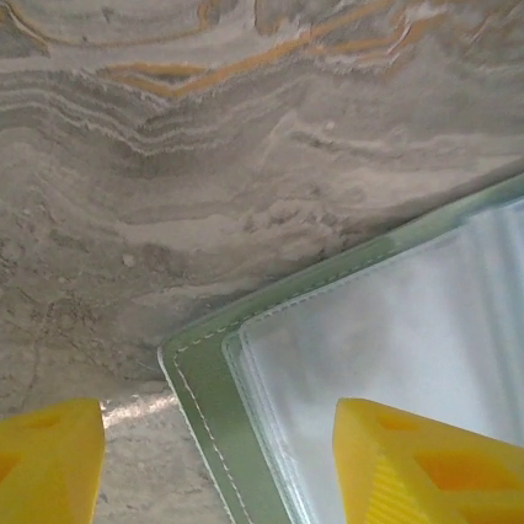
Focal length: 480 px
> How far are the fingers' ends from the card holder at (469, 330)? Round it.
approx 7 cm
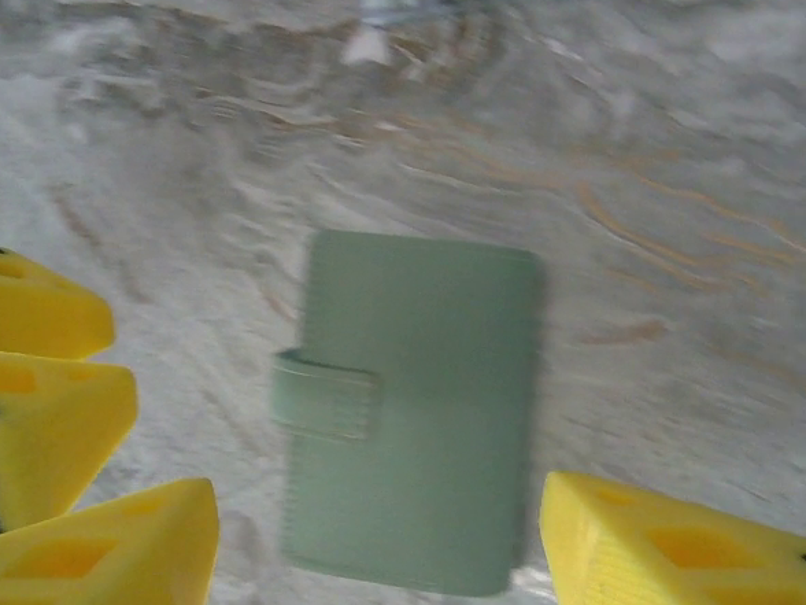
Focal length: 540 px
> How far are the fingers' ends from the green card holder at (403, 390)? Round it.
approx 7 cm
